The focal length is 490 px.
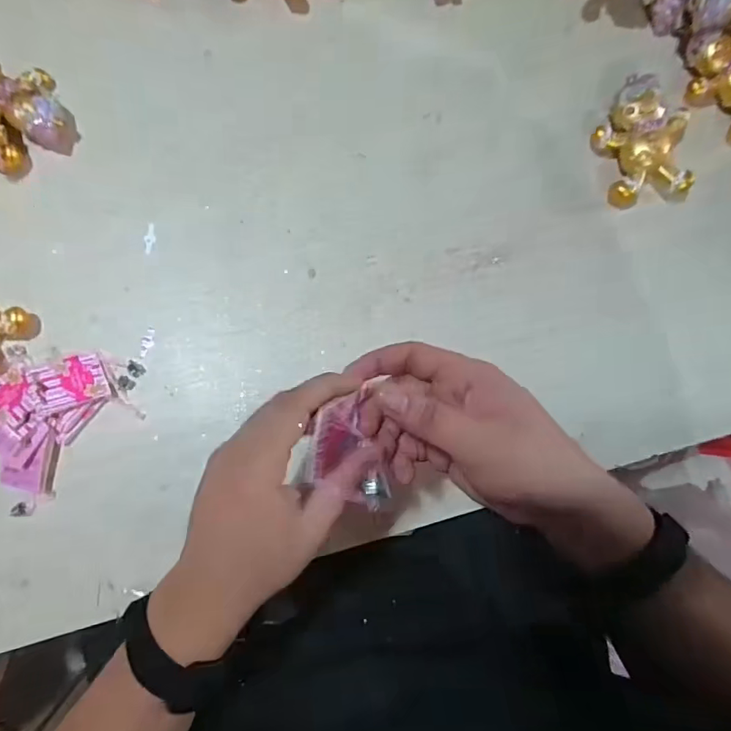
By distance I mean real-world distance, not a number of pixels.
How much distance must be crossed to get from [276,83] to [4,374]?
36.9cm

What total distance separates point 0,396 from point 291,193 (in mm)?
320

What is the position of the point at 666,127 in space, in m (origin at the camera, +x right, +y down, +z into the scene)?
(0.268, -0.211, 0.468)

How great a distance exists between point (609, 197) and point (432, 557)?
0.37 m

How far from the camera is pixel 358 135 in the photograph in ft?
1.59

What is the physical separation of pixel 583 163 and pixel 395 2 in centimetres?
23.8

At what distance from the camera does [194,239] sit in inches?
18.25

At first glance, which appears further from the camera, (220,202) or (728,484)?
(728,484)

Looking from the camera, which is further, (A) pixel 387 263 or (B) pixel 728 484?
(B) pixel 728 484

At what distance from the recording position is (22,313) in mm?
430

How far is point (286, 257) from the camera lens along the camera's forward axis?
46.9 centimetres

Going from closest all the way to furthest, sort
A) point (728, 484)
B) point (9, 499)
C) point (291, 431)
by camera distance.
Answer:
1. point (291, 431)
2. point (9, 499)
3. point (728, 484)

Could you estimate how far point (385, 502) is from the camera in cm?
44.2

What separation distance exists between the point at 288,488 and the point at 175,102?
1.326 ft

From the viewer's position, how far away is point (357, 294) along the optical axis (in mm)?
472

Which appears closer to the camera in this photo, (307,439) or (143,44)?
(307,439)

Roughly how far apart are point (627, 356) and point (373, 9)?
16.26 inches

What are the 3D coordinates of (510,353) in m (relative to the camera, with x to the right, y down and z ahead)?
(0.139, -0.010, 0.484)

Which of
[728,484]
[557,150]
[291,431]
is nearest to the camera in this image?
[291,431]

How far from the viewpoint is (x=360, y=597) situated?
40.4 cm

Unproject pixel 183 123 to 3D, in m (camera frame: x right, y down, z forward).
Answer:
(-0.174, -0.228, 0.472)

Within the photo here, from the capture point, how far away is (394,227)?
47.2 cm

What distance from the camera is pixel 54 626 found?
0.41 m
